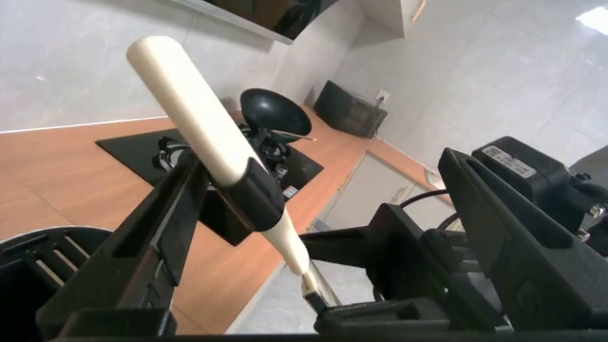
For this image, determine the depth of the stove at pixel (128, 143). Give it in m.
0.791

Pick the farther one: the spot at pixel (490, 66) or the spot at pixel (20, 97).
spot at pixel (490, 66)

The spot at pixel (465, 43) — depth in m?
1.620

1 meter — is the spot at pixel (431, 65) closer than that to the camera?
nope

How far is the spot at pixel (440, 144) from me, looking through this camera in m?
1.802

How far is the spot at pixel (129, 161) from me, looking through this camera in m?
0.733

0.5 meters: is the spot at pixel (110, 151) farther than that from the camera?
yep

